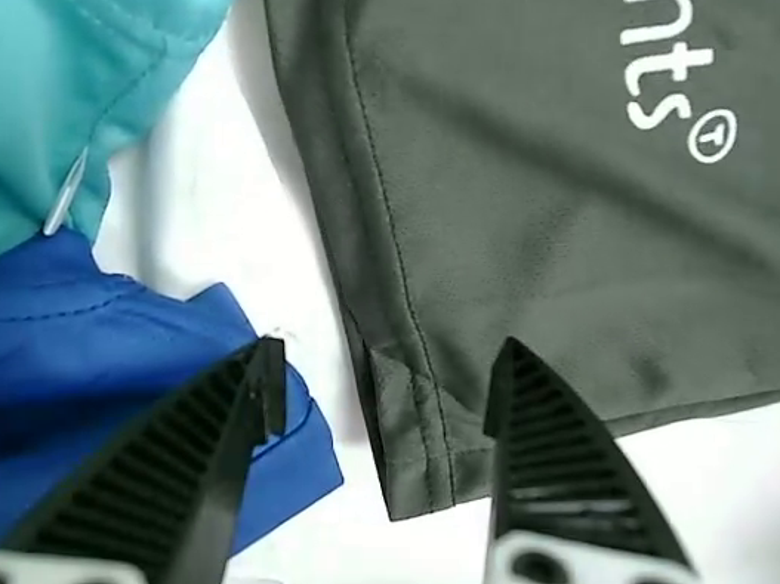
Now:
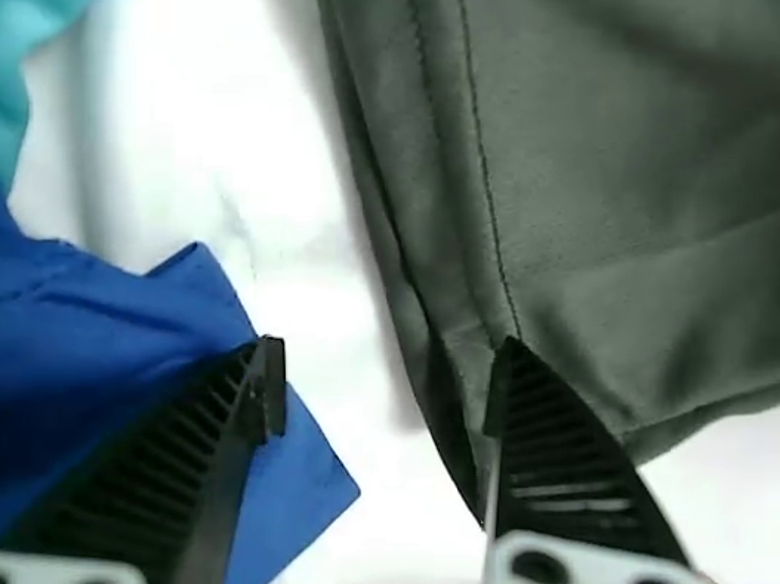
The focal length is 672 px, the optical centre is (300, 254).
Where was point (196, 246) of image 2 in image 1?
[219, 284]
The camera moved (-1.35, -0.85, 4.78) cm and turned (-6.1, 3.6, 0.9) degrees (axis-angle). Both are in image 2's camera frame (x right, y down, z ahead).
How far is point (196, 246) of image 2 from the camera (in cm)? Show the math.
Same point in image 1: (219, 284)
Lens distortion: small
Corrected for the turn = (219, 284) rotated by (6.1, -3.6, -0.9) degrees = (176, 214)
Disparity in y = 214 - 246 = -32 px
Pixels from centre = 214 - 254 = -40 px
Depth = (focal length · move down - pixels from centre · move ahead) / disparity = (672 · (-0.85) - (-40) · 4.78) / (-32) = (-571.2 - (-191.2)) / (-32) = -380 / (-32) = 11.9 cm
